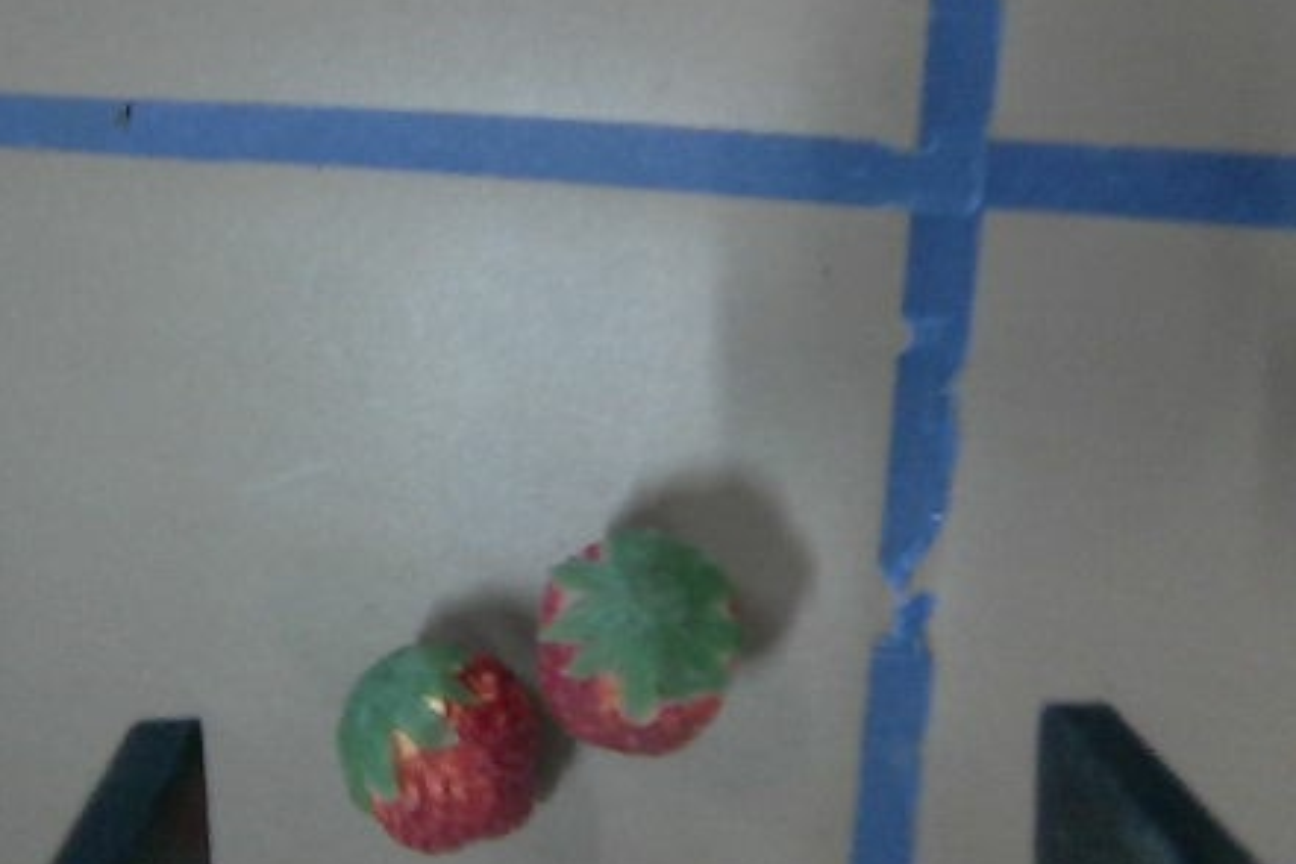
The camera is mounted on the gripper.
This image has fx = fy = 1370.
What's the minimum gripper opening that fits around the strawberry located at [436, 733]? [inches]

About 1.2 in

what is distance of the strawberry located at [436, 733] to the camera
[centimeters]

About 21.1 cm

